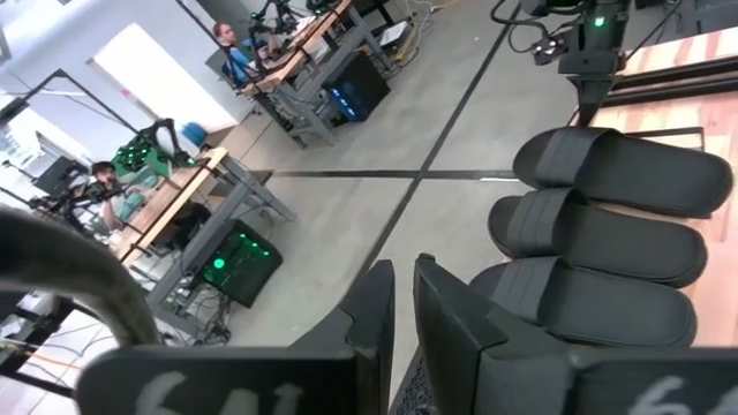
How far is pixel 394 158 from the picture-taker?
114.48 inches

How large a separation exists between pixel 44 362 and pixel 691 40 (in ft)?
11.005

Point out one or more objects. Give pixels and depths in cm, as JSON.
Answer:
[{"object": "slides", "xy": [600, 231], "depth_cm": 45.8}]

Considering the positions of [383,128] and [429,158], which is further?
[383,128]

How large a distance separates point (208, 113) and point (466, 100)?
4287mm

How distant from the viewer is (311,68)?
3.600 metres

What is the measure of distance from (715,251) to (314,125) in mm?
3424

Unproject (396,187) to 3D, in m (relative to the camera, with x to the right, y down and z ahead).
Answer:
(0.173, -0.167, 2.658)

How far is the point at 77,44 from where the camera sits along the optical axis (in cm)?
467.2

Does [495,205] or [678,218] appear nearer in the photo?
[678,218]

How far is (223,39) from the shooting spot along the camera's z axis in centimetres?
361.6

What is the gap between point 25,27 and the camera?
4.384 metres

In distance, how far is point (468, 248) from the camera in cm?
192.7

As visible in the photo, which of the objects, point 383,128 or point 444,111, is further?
point 383,128

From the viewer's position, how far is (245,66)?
3.627 m

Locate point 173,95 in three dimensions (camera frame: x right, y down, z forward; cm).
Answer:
(-286.4, -167.4, 535.9)

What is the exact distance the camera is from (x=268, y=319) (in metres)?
2.563

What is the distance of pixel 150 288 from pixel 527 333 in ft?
10.123
